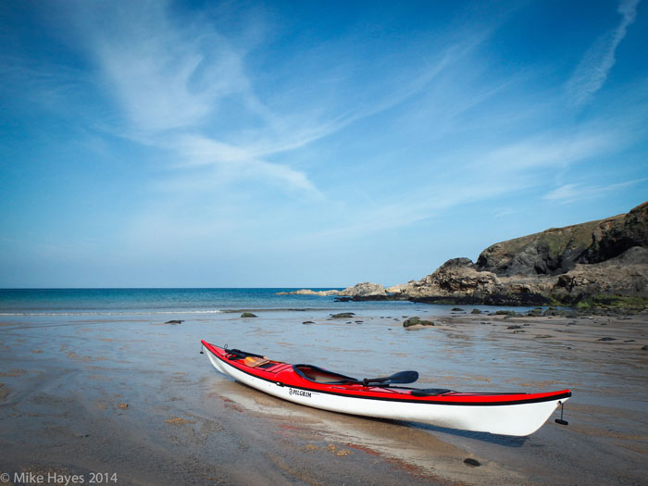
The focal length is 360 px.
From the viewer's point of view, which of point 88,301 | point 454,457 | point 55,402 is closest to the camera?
point 454,457

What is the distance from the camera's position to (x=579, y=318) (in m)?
25.4

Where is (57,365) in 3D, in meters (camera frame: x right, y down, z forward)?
(-7.64, 3.51, 10.32)

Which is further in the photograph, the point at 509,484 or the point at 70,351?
the point at 70,351

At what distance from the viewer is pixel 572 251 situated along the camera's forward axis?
63.8 metres

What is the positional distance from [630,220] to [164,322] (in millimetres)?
58678

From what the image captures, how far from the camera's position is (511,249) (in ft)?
260

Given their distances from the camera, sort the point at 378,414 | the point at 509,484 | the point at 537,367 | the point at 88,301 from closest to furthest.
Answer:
the point at 509,484 < the point at 378,414 < the point at 537,367 < the point at 88,301

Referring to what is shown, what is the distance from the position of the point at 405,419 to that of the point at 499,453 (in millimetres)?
1317

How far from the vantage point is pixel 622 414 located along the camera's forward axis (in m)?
6.28

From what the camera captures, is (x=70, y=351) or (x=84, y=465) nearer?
(x=84, y=465)

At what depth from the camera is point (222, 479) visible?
4.18m

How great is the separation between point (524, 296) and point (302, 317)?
3260 cm

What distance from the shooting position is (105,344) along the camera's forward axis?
14.3 meters

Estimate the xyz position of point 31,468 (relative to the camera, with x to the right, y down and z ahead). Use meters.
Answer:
(-3.56, 2.74, 4.37)

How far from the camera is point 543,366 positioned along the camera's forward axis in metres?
10.5

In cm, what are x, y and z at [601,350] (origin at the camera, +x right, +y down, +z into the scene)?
(972, 376, 1259)

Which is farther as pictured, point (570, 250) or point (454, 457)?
point (570, 250)

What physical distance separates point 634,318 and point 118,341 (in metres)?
30.8

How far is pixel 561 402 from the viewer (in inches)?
168

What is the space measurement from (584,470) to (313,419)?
389cm

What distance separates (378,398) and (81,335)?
1681cm

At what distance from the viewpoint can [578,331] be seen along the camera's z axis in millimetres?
18125
